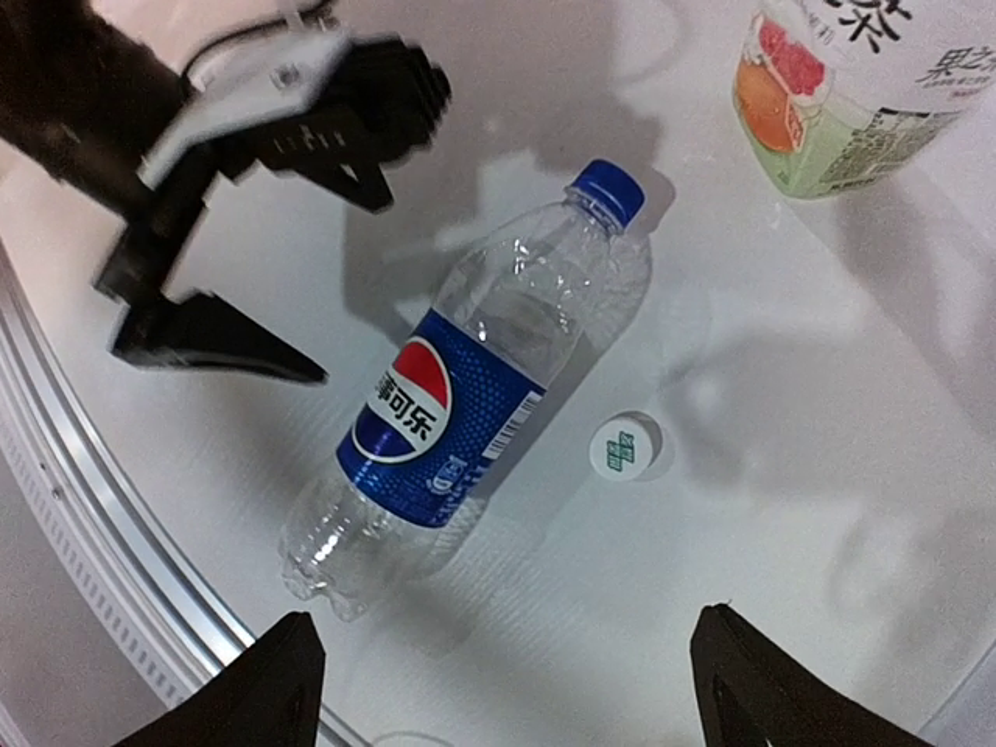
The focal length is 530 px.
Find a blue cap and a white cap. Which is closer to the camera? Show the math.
Blue cap: pixel (603, 179), depth ~ 21.0 cm
White cap: pixel (624, 447), depth ~ 23.5 cm
Compare the depths: 21.0 < 23.5
Closer to the camera: blue cap
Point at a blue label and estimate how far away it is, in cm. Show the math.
Position in the image: (441, 416)
Opposite edges: (379, 502), (488, 351)
Span in pixels = sqrt((488 - 379)**2 + (502 - 351)**2) = 186 px
Actual span ~ 7.5 cm
Depth = focal length * actual span / span in pixels = 530 * 7.5 / 186 = 21.4 cm
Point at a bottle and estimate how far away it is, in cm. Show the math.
Position in the image: (503, 327)
Opposite edges: (404, 346), (522, 425)
Span in pixels = sqrt((522 - 404)**2 + (425 - 346)**2) = 142 px
Actual span ~ 5.7 cm
Depth = focal length * actual span / span in pixels = 530 * 5.7 / 142 = 21.3 cm
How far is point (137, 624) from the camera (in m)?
0.296
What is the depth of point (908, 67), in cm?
11.3
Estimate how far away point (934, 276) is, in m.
0.219
